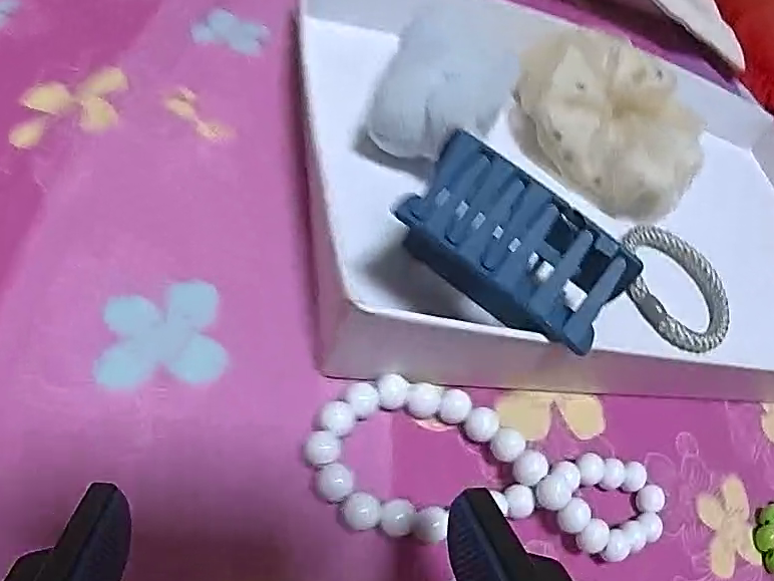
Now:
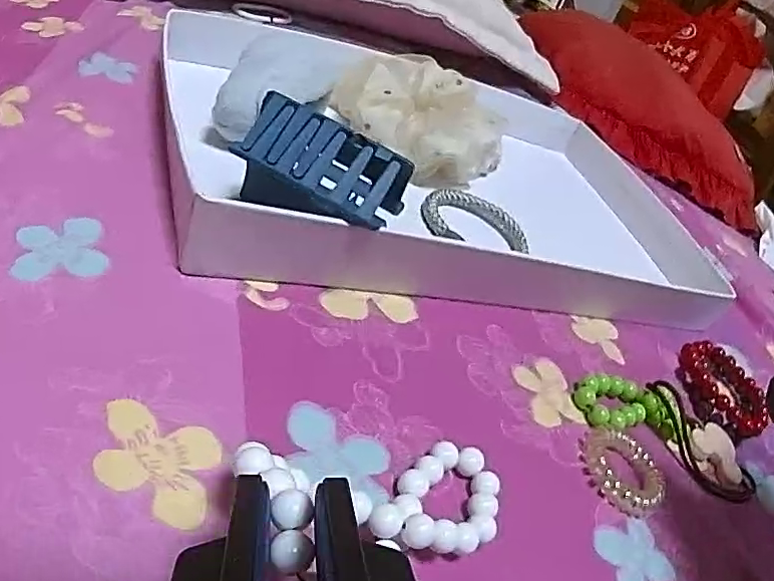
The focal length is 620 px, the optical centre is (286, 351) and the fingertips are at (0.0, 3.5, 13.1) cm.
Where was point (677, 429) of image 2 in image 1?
out of view
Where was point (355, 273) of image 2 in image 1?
[542, 377]
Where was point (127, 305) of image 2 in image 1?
[249, 432]
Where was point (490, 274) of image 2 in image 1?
[691, 375]
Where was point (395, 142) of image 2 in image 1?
[589, 161]
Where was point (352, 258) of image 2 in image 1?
[543, 368]
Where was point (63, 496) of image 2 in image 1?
out of view
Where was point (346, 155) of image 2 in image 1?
[557, 239]
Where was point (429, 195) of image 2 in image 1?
[627, 232]
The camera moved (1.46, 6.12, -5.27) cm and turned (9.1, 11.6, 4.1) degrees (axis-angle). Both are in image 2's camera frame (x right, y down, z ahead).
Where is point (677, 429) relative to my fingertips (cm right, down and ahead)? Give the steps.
Match in image 1: out of view, so can't triangulate
Estimated depth ≈ 23.8 cm
Right of the camera ≈ 17.7 cm
Down from the camera ≈ 3.5 cm
From the fingertips = (right, down, depth) - fingertips = (17.7, 3.5, 23.8) - (0.0, 3.5, 13.1) = (17.7, 0.0, 10.7) cm
Between the fingers? no
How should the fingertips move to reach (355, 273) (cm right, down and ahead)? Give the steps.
Match in image 1: (542, 377)
Lens distortion: large, but it has little effect on this depth
Without the rotation = (542, 377) rotated by (-9.1, -11.6, -4.1) degrees = (412, 459)
Disparity in y = 459 - 273 = 186 px
Pixels from centre = 459 - 351 = 108 px
Depth = (focal length × move down - pixels from centre × move ahead) / disparity = (620 × 6.12 - 108 × (-5.27)) / 186 = (3794.4 - (-569.16)) / 186 = 4363.56 / 186 = 23.5 cm
Right of the camera = (x - centre x) × depth / focal length = (355 - 286) × 23.5 / 620 = 2.6 cm
Down from the camera = (y - centre y) × depth / focal length = (273 - 351) × 23.5 / 620 = -3.0 cm
From the fingertips = (right, down, depth) - fingertips = (2.6, -3.0, 23.5) - (0.0, 3.5, 13.1) = (2.6, -6.5, 10.4) cm
Between the fingers? no
